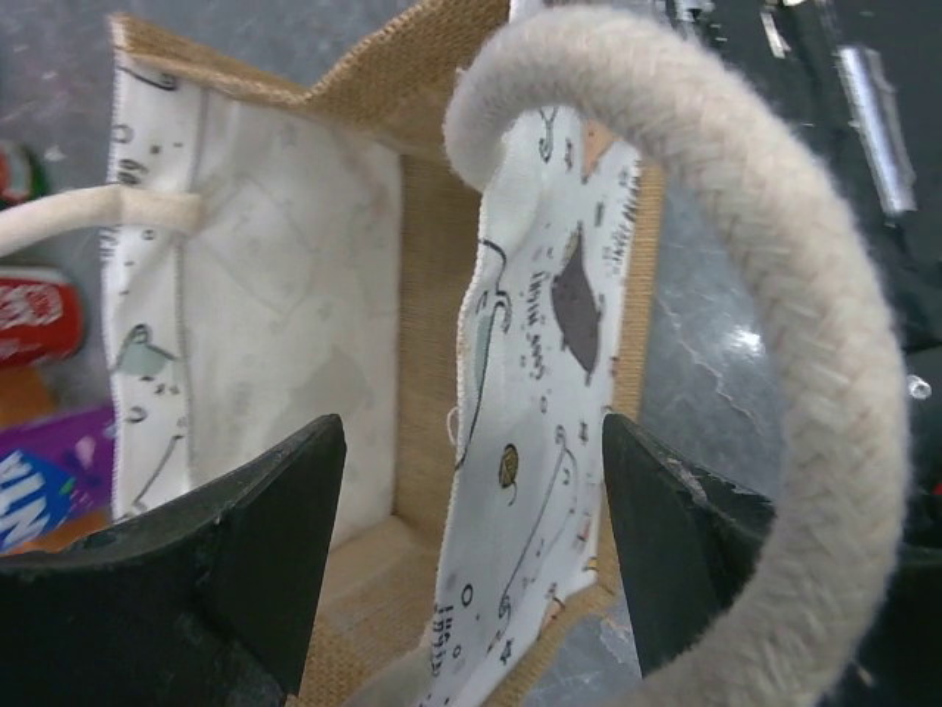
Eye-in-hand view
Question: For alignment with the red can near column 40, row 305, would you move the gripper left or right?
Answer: left

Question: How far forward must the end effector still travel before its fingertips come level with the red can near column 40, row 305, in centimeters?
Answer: approx. 15.8 cm

